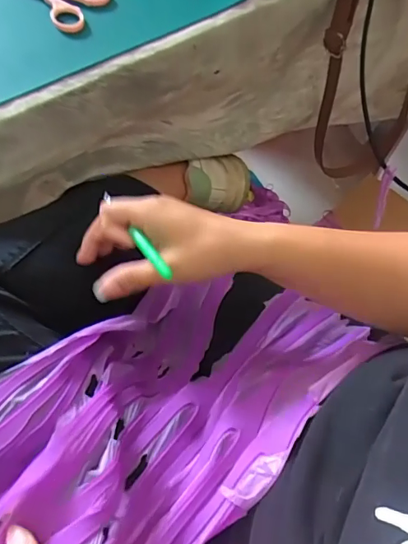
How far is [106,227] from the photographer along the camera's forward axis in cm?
37.3

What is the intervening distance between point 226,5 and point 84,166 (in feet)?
0.77

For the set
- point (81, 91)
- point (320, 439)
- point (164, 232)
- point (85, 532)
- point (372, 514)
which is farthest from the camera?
point (81, 91)

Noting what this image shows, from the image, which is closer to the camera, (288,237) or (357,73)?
(288,237)

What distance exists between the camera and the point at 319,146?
706mm

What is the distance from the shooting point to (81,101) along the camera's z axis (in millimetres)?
419

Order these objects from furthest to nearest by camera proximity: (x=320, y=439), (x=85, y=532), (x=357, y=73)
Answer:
(x=357, y=73)
(x=320, y=439)
(x=85, y=532)

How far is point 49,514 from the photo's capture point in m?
0.28

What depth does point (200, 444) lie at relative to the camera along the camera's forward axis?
1.240 ft

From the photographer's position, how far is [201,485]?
1.116 feet

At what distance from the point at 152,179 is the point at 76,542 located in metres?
0.39

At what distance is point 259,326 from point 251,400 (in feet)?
0.32

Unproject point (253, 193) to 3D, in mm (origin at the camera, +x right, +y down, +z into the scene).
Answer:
(107, -169, 1004)

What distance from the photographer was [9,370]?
1.043ft

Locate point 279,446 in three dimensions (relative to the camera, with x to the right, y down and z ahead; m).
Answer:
(0.055, 0.127, 0.341)

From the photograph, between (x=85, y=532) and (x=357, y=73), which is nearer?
(x=85, y=532)

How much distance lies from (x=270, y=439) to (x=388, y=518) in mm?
152

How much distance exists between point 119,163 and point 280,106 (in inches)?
9.67

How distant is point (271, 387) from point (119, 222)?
0.606ft

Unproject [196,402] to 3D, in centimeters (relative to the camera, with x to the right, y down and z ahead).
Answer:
(-0.7, 11.2, 40.4)

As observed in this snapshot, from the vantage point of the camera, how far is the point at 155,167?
575 millimetres

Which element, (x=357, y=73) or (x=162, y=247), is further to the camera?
(x=357, y=73)

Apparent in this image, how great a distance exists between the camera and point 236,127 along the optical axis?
62.3 cm
